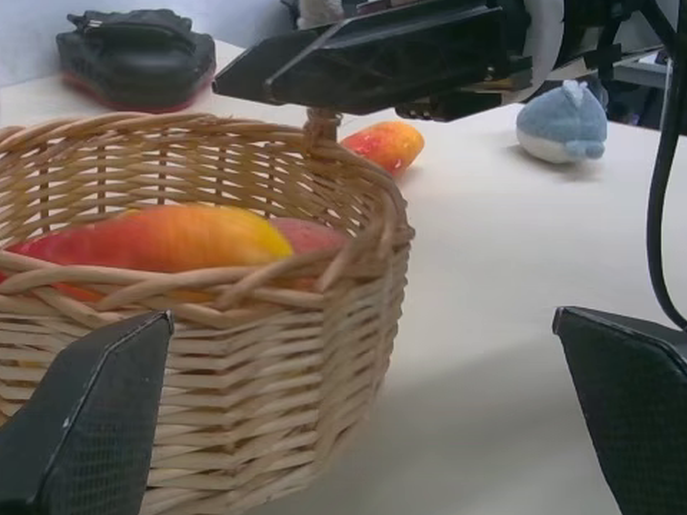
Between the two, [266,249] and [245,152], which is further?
[245,152]

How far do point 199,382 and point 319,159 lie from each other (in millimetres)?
156

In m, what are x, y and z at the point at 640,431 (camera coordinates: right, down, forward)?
(0.041, 0.024, 0.079)

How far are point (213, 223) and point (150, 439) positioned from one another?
0.434 ft

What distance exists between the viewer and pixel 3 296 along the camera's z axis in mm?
150

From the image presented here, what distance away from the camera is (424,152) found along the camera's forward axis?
60.8 cm

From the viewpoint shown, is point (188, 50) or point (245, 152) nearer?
point (245, 152)

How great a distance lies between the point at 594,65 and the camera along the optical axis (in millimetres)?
223

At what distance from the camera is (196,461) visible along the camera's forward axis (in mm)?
178

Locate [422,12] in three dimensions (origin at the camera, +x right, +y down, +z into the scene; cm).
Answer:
(2.2, -7.0, 16.7)

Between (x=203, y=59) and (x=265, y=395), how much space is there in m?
0.580

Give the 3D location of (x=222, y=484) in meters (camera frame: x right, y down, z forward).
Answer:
(-0.042, 0.078, 0.186)

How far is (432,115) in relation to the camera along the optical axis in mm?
207

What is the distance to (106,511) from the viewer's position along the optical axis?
6.5 centimetres

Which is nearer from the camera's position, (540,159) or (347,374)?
(347,374)

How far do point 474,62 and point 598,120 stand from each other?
0.451 meters

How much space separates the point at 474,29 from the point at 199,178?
0.194 meters

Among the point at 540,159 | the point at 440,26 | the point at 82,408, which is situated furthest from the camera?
the point at 540,159

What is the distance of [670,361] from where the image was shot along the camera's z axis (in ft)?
0.241

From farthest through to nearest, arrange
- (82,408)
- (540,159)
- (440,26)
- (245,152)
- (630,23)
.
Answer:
(540,159)
(245,152)
(630,23)
(440,26)
(82,408)

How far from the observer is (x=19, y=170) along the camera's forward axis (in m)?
0.265

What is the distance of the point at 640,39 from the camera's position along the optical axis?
222mm

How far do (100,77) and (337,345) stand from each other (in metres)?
0.584
